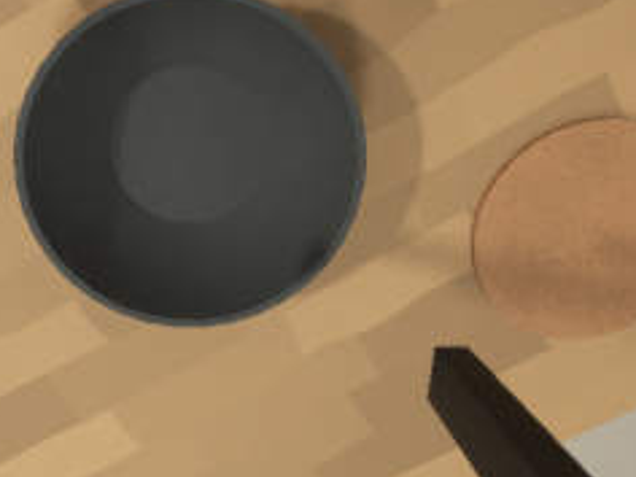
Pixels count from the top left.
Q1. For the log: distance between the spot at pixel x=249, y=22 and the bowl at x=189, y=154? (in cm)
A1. 5.9 centimetres

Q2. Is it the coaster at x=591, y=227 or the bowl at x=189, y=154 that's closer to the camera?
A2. the bowl

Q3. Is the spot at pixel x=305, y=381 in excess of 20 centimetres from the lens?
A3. yes

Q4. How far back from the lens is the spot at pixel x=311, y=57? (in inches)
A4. 7.8 inches

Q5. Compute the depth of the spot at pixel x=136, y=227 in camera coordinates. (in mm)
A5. 231 millimetres

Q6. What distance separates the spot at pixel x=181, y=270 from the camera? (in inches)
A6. 9.1 inches

